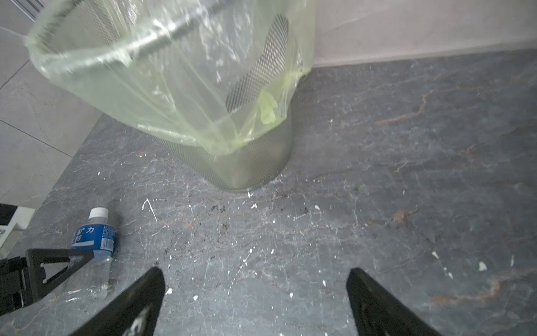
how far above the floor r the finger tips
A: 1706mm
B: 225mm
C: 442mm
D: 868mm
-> B
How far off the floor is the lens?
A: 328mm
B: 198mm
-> A
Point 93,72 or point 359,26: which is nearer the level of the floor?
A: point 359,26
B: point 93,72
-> A
